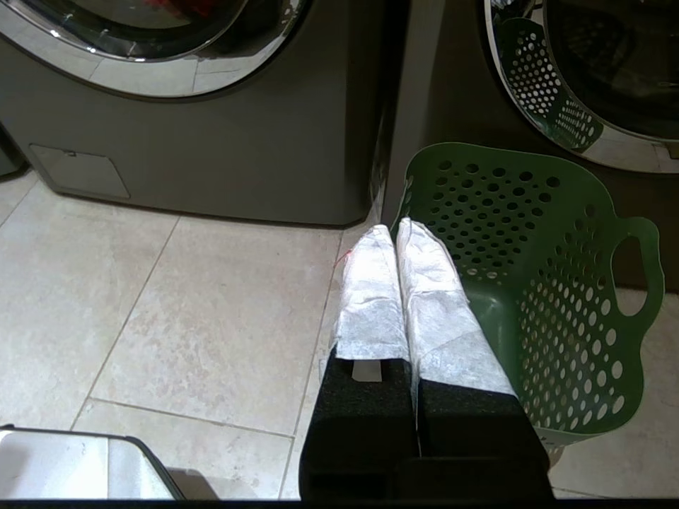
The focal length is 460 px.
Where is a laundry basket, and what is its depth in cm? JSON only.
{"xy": [513, 207], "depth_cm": 70.5}
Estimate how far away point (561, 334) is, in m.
0.65
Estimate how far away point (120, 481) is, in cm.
42.8
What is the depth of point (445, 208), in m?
0.71
